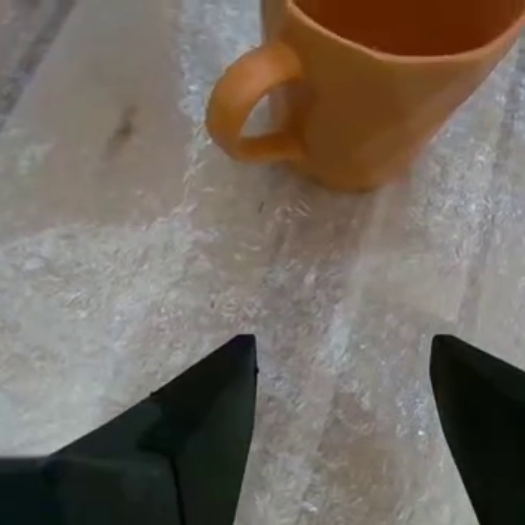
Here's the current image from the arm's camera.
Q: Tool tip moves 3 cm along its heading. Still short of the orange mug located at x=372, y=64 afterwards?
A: yes
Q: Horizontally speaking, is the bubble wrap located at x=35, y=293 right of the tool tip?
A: no
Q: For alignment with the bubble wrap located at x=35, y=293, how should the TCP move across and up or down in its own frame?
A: 4.8 in to the left / 0.8 in down
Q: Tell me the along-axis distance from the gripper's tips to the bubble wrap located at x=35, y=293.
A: about 3.4 in
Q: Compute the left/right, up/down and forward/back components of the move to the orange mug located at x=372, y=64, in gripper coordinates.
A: 0.4 in to the right / 2.5 in up / 2.3 in forward
